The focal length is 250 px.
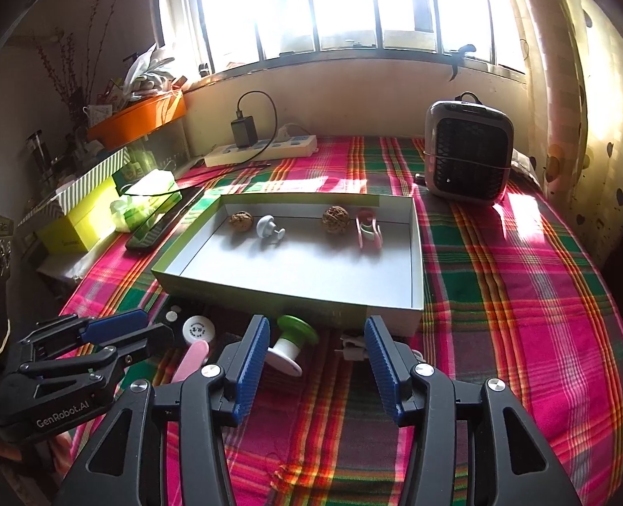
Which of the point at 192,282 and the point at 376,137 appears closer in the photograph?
the point at 192,282

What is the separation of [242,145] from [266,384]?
1.615 feet

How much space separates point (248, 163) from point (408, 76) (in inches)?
15.91

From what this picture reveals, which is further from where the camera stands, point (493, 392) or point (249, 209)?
point (249, 209)

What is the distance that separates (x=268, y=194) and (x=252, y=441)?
0.833 feet

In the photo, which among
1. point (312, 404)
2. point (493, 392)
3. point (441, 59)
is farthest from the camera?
point (441, 59)

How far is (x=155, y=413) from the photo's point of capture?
0.06 meters

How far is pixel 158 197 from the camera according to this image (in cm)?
38.4

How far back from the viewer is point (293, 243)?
0.27 m

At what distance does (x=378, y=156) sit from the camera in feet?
1.45

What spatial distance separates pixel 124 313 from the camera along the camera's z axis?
14.6cm

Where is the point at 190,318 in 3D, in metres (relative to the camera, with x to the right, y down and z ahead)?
(-0.096, 0.052, 0.179)

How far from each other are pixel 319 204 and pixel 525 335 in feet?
0.82

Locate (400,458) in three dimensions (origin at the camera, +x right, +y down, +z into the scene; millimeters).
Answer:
(53, 123, 107)

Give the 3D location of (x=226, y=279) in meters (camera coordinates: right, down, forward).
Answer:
(-0.084, 0.026, 0.241)

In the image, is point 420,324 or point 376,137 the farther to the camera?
point 376,137

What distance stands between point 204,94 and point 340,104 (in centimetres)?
35.5

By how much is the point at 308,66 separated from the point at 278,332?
1.808 feet

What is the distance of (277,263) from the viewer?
0.820 ft

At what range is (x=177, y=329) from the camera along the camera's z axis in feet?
0.60

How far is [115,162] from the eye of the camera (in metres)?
0.38

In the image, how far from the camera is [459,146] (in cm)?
24.4

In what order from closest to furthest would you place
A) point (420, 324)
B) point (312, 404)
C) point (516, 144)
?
point (312, 404), point (420, 324), point (516, 144)
